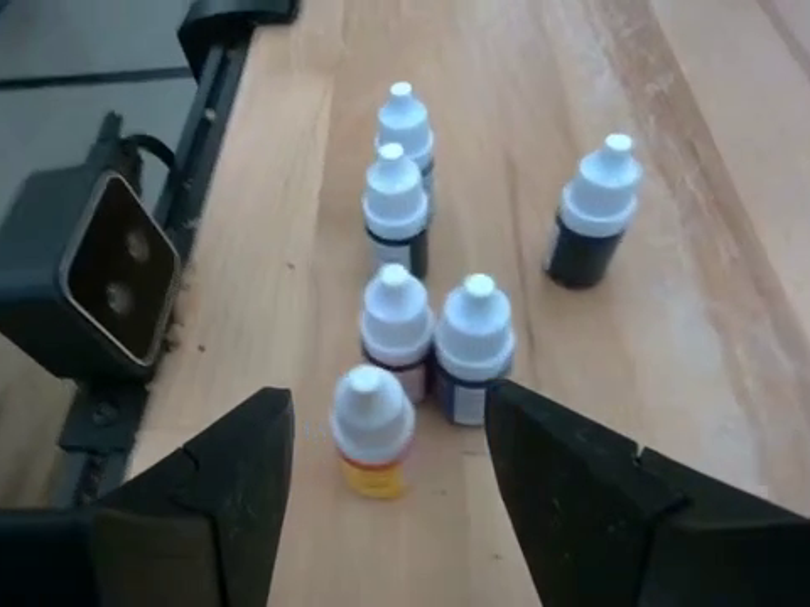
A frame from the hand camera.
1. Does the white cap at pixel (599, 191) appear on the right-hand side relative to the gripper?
Yes.
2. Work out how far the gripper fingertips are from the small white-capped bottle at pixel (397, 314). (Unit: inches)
~0.8 inches.
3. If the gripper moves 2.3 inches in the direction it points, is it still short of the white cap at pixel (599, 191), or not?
No.
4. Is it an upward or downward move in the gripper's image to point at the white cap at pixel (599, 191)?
Up.
